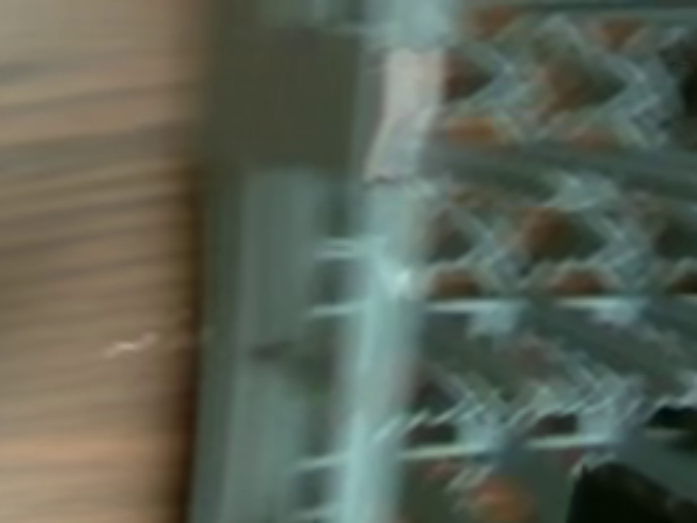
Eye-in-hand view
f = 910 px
Prompt: Where along the depth axis is the spot at (580, 85), counting from the camera? A rough figure will do.
Response: 33 centimetres.

Prompt: camera to the spot at (673, 392) distance pls
A rough figure will do.
Response: 37 centimetres.

Prompt: Depth to the spot at (230, 1), please. A rough figure will do.
Response: 26 centimetres.

Prompt: what's the real distance the spot at (580, 85) to the spot at (673, 392)
A rough figure will do.
Response: 12 centimetres.

Prompt: Check which of the spot at (636, 488) and the spot at (466, 339) is farther from the camera.
Response: The spot at (466, 339).

Prompt: The spot at (292, 353) or the spot at (12, 348), which one's closer?
Response: The spot at (292, 353).

